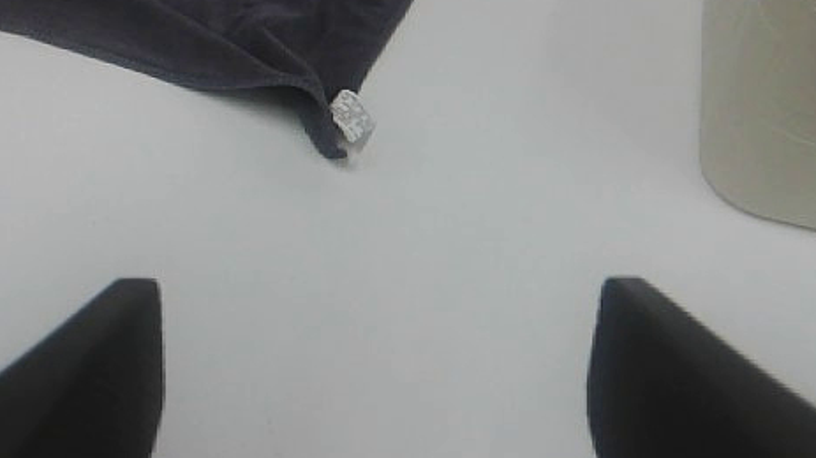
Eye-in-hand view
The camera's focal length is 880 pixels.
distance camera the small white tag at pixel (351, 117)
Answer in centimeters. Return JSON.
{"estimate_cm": 46.0}

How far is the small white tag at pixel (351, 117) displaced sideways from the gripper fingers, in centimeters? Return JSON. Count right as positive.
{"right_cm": -0.7}

